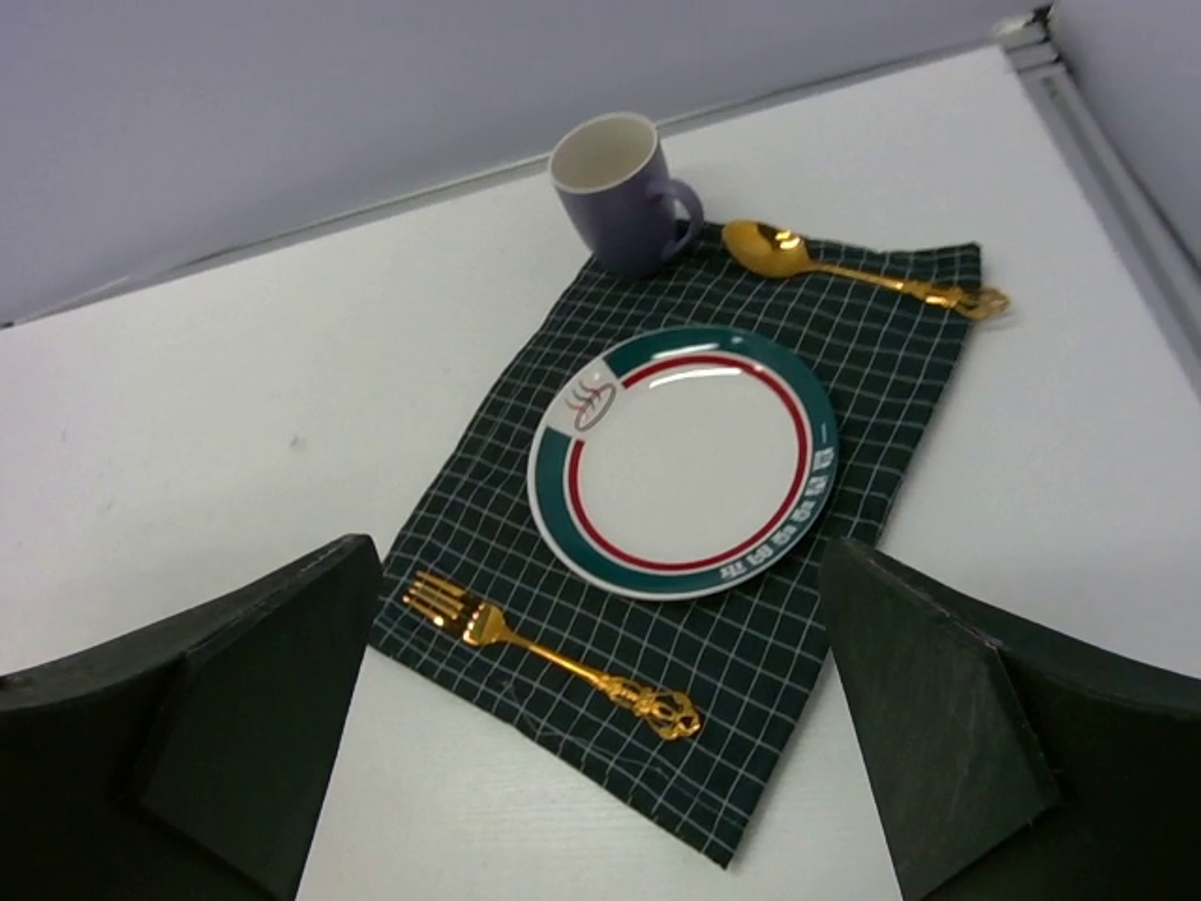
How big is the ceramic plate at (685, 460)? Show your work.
Real size ≈ 19.8 cm
Edges: (528, 462), (837, 462)
Size in pixels = 837 - 528 = 309 px
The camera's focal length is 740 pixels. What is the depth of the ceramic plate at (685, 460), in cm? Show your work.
Depth = focal length · real size / size in pixels = 740 · 19.8 / 309 = 47.4 cm
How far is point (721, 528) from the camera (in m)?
0.447
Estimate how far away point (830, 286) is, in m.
0.514
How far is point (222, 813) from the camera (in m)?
0.090
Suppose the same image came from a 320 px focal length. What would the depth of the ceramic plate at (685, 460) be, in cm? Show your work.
Depth = focal length · real size / size in pixels = 320 · 19.8 / 309 = 20.5 cm
